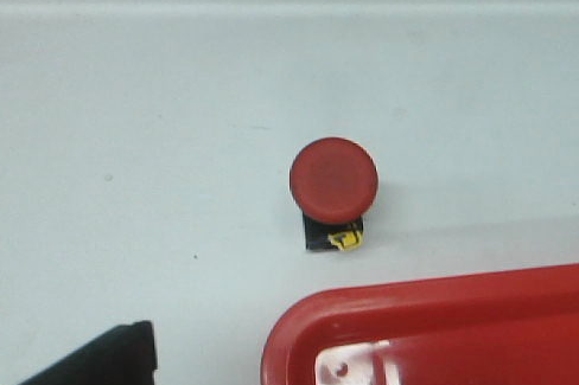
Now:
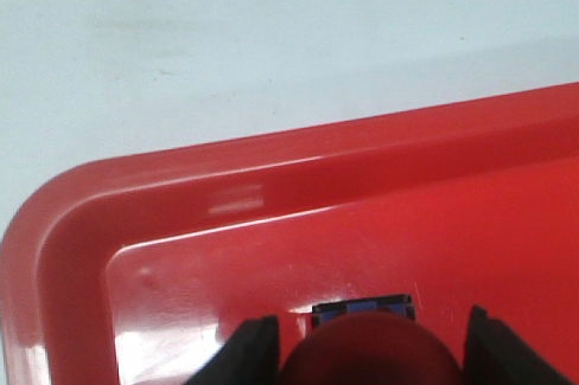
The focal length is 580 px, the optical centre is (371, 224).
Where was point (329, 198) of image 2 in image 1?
[471, 322]
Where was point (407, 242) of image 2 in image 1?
[526, 359]
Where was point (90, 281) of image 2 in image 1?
[307, 370]
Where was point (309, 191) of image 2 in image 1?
[459, 317]
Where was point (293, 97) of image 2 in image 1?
[446, 243]
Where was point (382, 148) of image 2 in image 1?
[518, 293]
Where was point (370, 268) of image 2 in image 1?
[498, 376]
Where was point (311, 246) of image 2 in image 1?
[455, 356]
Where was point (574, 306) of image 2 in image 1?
out of view
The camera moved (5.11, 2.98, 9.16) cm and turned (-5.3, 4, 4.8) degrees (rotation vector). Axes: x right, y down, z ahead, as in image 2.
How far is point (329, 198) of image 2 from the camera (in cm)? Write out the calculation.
In image 1: (471, 322)
Lens distortion: small
Corrected for the turn = (471, 322) rotated by (5.3, -4, -4.8) degrees = (434, 260)
Parallax in x = 434 - 329 = 105 px
Pixels from centre = 434 - 371 = 63 px
Depth = (focal length * move right - pixels from centre * move ahead) / parallax = (580 * 5.11 - 63 * 9.16) / 105 = (2963.8 - 577.08) / 105 = 2386.72 / 105 = 22.7 cm
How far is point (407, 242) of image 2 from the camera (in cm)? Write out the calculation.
In image 1: (526, 359)
Lens distortion: small
Corrected for the turn = (526, 359) rotated by (5.3, -4, -4.8) degrees = (489, 291)
Parallax in x = 489 - 407 = 82 px
Pixels from centre = 489 - 371 = 118 px
Depth = (focal length * move right - pixels from centre * move ahead) / parallax = (580 * 5.11 - 118 * 9.16) / 82 = (2963.8 - 1080.88) / 82 = 1882.92 / 82 = 23.0 cm
